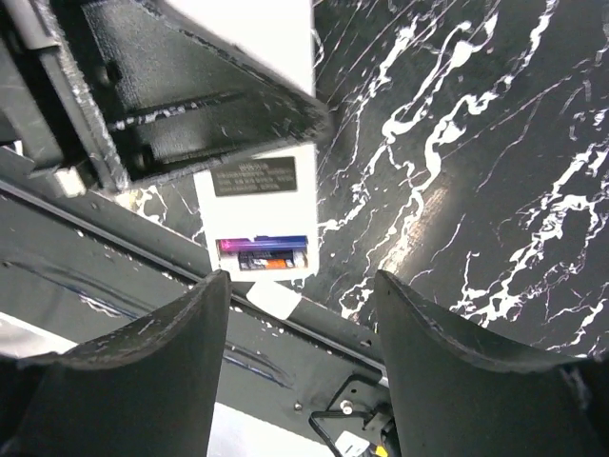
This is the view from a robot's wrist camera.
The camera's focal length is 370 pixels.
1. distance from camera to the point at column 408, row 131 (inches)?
Around 12.5in.
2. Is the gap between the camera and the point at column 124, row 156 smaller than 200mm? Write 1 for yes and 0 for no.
1
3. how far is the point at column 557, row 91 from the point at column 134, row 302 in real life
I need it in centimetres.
Around 42.8cm.
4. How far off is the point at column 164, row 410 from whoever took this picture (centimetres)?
Around 8.0cm.
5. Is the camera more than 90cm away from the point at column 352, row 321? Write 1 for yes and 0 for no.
0
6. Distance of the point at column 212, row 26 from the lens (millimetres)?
Around 131mm.
